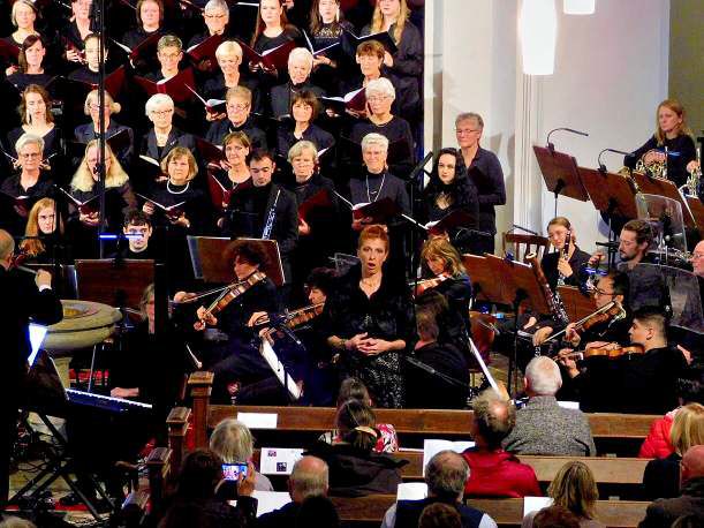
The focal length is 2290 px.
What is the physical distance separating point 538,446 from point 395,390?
217 cm

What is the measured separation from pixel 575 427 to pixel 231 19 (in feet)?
34.9

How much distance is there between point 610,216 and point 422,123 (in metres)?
3.30

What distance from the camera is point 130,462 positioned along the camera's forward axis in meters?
11.6

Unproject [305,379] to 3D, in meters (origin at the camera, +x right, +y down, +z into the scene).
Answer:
(-0.28, 0.70, 13.74)

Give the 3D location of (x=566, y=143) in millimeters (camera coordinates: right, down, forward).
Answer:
(1880, -1056, 20056)

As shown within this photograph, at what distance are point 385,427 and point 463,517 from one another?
2.11 metres

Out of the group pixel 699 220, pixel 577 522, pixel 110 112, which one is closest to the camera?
pixel 577 522

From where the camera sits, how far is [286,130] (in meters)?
18.8

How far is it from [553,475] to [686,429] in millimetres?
760

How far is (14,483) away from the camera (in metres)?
12.5

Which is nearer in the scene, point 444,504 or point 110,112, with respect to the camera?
point 444,504

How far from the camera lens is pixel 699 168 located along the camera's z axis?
18.0 meters

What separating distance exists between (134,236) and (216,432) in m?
6.90

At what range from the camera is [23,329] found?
997 centimetres

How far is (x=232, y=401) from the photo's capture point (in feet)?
45.9

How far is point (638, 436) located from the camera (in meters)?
11.0

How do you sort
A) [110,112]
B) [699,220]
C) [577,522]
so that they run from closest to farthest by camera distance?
[577,522] → [699,220] → [110,112]

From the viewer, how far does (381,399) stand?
40.7 ft

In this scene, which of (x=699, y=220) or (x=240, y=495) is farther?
(x=699, y=220)

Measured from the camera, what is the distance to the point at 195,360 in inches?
529

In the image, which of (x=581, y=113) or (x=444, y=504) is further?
(x=581, y=113)

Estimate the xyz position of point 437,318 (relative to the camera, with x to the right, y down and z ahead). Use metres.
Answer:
(0.47, 0.30, 12.51)
